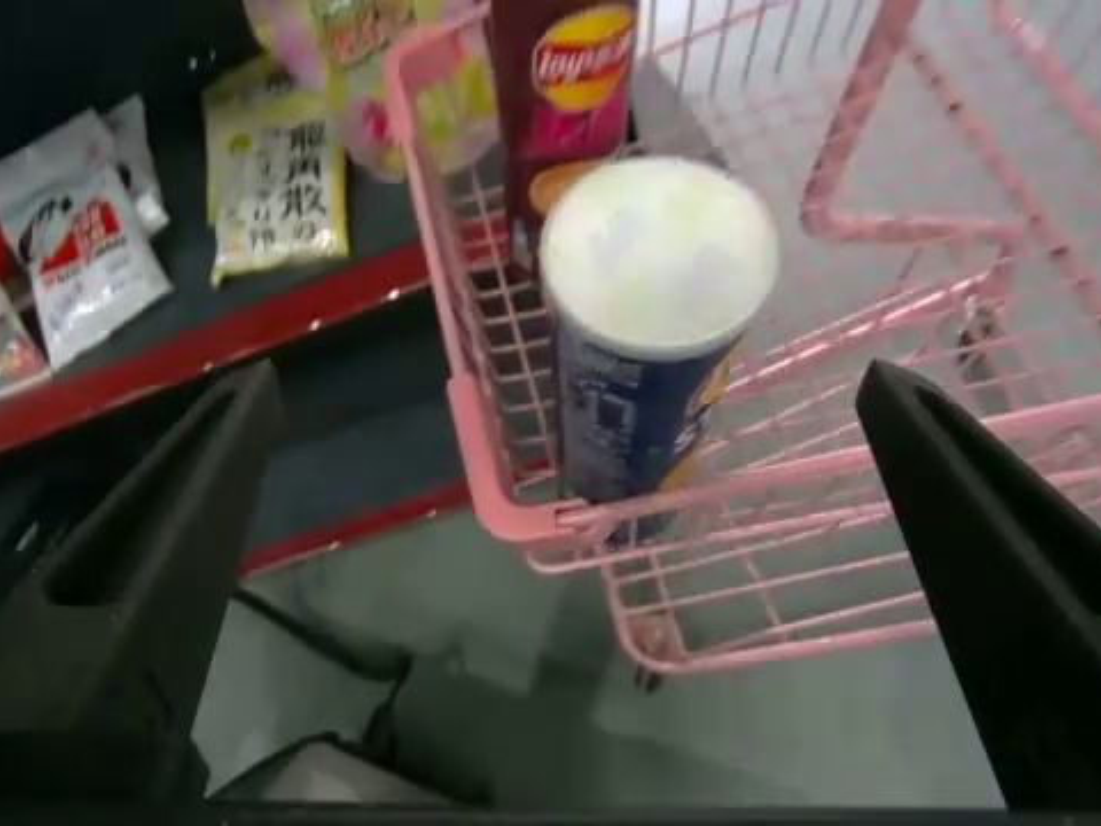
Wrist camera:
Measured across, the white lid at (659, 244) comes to 0.062m.
